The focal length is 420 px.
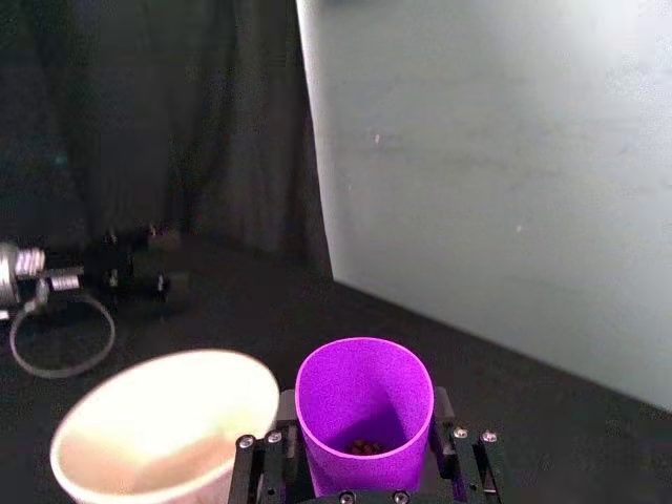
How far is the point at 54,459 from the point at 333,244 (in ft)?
2.822

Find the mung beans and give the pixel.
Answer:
[364,446]

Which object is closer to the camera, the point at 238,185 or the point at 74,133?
the point at 74,133

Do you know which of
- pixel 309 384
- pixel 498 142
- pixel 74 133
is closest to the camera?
pixel 309 384

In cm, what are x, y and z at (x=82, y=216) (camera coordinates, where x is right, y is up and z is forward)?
(-48.5, 6.9, 78.7)

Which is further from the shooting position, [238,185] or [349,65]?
[238,185]

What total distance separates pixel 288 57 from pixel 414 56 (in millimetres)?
280

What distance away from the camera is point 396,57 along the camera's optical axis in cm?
77.8

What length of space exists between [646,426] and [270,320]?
384 millimetres

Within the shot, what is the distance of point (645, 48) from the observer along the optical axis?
513 mm

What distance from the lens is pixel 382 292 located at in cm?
98.0

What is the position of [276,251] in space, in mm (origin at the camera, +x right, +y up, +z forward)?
(-141, 3, 998)

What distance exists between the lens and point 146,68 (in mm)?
781

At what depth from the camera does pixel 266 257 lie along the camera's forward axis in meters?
0.724

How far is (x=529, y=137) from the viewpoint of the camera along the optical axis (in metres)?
0.640

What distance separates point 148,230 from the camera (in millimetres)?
461

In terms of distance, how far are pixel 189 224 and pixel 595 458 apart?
837mm

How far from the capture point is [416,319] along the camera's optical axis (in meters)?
0.499
